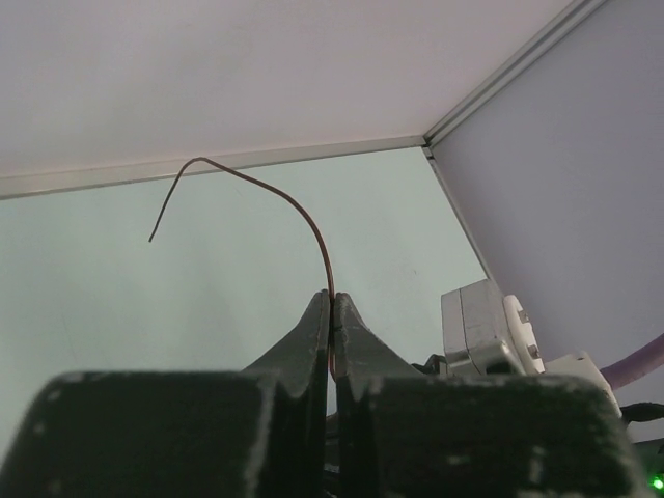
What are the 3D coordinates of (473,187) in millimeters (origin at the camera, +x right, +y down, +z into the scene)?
(290, -137, 851)

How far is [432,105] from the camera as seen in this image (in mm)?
758

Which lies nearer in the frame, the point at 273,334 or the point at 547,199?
the point at 273,334

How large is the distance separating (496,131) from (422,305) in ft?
1.25

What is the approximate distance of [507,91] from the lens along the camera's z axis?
75.1 centimetres

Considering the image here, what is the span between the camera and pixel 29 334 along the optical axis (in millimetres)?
403

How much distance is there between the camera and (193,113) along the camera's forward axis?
48.7cm

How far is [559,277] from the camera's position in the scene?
0.76m

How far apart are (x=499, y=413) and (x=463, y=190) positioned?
2.926 ft

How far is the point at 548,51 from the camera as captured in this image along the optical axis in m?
0.68

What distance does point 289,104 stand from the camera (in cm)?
55.7

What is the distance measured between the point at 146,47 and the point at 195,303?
11.09 inches

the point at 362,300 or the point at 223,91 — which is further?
the point at 362,300

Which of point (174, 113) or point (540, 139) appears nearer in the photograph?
point (174, 113)

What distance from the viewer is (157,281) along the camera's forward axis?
48.3 cm

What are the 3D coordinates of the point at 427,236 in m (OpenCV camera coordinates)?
(0.171, -0.030, 0.753)

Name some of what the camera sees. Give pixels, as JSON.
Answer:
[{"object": "cable", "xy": [308, 220]}]

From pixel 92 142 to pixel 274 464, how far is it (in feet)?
1.72
